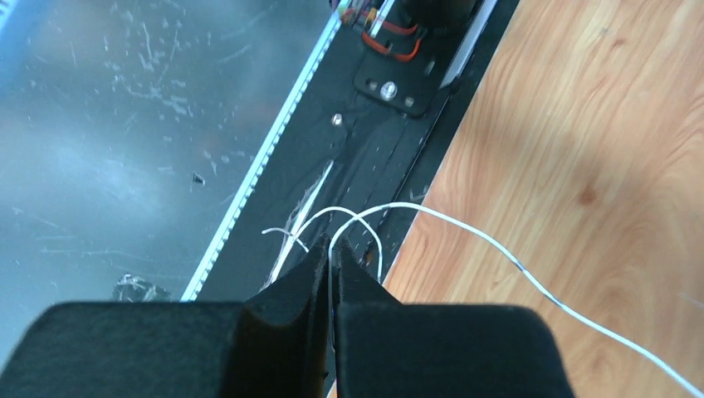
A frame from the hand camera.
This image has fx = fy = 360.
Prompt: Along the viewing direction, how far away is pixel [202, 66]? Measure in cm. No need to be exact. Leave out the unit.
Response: 34

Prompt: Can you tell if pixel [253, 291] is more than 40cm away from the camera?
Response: no

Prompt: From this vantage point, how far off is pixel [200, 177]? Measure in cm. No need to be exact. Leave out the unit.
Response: 33

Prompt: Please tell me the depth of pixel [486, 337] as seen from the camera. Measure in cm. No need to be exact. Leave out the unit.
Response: 3

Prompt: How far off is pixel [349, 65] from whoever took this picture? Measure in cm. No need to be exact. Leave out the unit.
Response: 32

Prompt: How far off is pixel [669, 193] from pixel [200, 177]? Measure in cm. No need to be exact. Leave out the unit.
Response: 39

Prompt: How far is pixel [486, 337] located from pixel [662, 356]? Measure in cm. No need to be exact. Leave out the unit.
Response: 34

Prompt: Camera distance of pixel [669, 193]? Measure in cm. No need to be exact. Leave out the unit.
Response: 27

